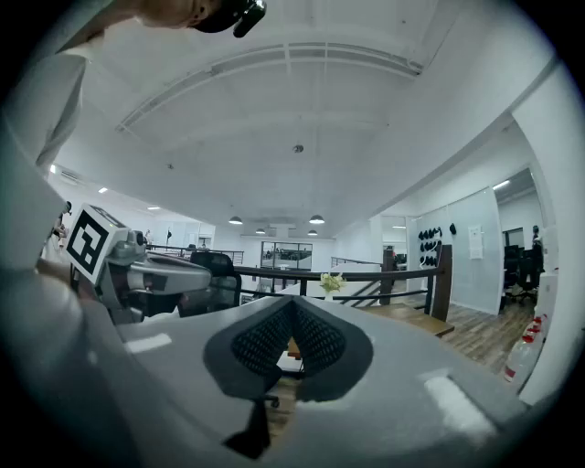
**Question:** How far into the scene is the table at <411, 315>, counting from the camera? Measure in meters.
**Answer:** 0.727

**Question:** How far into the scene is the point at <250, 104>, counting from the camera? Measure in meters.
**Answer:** 1.861

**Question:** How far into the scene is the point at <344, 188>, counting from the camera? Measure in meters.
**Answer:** 4.244

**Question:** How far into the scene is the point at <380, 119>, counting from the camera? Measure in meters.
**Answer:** 1.901

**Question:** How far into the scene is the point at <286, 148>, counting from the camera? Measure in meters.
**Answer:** 2.859

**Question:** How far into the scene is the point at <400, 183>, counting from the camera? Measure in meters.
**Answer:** 1.810

